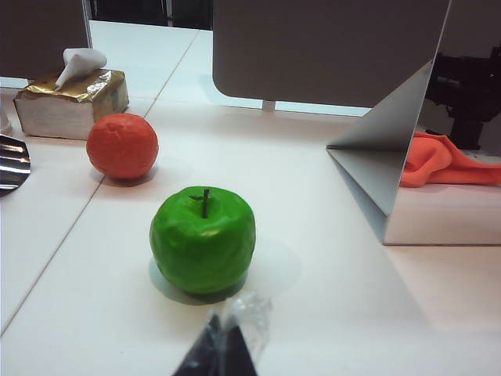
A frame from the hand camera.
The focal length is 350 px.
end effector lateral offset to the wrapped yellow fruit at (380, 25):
not found
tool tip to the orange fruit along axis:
27.3 cm
